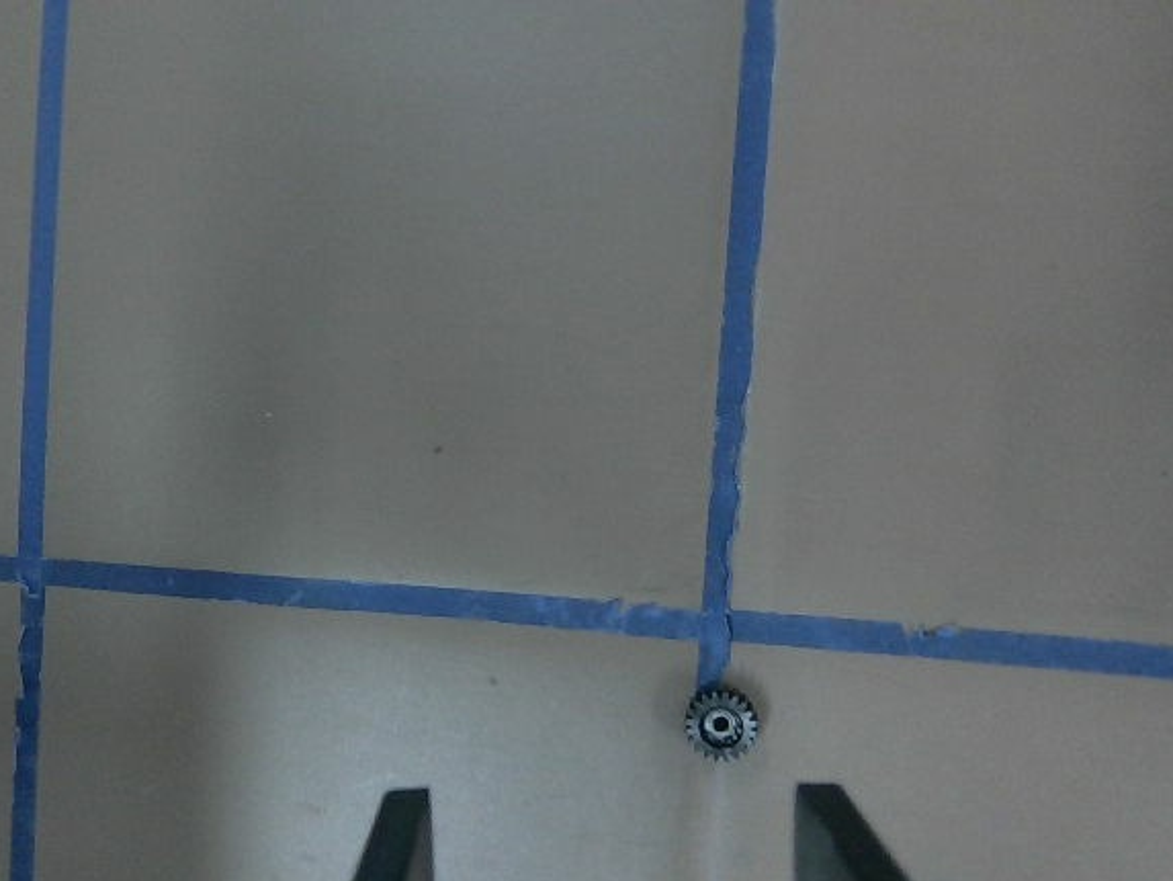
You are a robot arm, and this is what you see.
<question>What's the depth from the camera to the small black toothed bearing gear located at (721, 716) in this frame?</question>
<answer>Approximately 29.2 centimetres.</answer>
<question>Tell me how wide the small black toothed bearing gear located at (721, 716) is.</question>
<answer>Approximately 2.2 centimetres.</answer>
